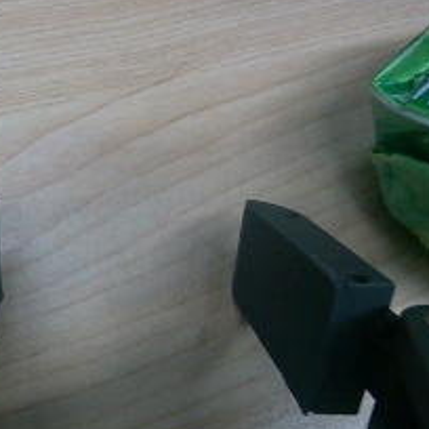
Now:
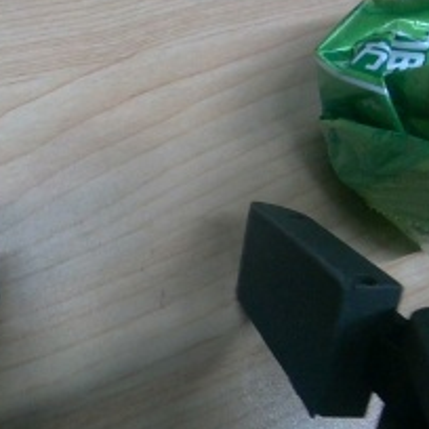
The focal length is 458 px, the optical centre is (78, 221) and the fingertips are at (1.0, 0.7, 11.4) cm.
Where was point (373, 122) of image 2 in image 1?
out of view
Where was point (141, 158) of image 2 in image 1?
[181, 186]
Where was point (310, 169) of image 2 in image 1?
[356, 201]
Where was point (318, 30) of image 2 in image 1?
[366, 53]
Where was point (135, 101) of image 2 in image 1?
[175, 126]
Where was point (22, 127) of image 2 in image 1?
[59, 150]
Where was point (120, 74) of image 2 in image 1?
[160, 97]
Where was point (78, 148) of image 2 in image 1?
[117, 173]
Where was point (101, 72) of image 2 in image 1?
[141, 94]
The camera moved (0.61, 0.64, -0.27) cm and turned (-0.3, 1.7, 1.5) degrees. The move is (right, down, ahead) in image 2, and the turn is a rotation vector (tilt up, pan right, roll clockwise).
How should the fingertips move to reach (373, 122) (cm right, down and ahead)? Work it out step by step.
Same point in image 1: out of view, so can't triangulate
Depth ~ 9.4 cm
Right of the camera = (x - centre x) * depth / focal length = (373 - 78) * 9.4 / 458 = 6.1 cm
Down from the camera = (y - centre y) * depth / focal length = (122 - 221) * 9.4 / 458 = -2.0 cm
Offset = (right, down, depth) - fingertips = (6.1, -2.0, 9.4) - (1.0, 0.7, 11.4) = (5.1, -2.7, -2.0) cm
If I closed now, would that point be between the fingertips? no
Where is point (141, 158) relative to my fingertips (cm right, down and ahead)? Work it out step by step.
Same point in image 1: (181, 186)
Lens distortion: small
Corrected for the turn = (181, 186) rotated by (0.3, -1.7, -1.5) degrees = (166, 181)
Disparity in x = 166 - 141 = 25 px
Pixels from centre = 166 - 78 = 88 px
Depth = (focal length * move right - pixels from centre * move ahead) / disparity = (458 * 0.61 - 88 * (-0.27)) / 25 = (279.38 - (-23.76)) / 25 = 303.14 / 25 = 12.1 cm
Right of the camera = (x - centre x) * depth / focal length = (141 - 78) * 12.1 / 458 = 1.7 cm
Down from the camera = (y - centre y) * depth / focal length = (158 - 221) * 12.1 / 458 = -1.7 cm
Offset = (right, down, depth) - fingertips = (1.7, -1.7, 12.1) - (1.0, 0.7, 11.4) = (0.7, -2.4, 0.7) cm
If I closed now, would that point be between the fingertips? no
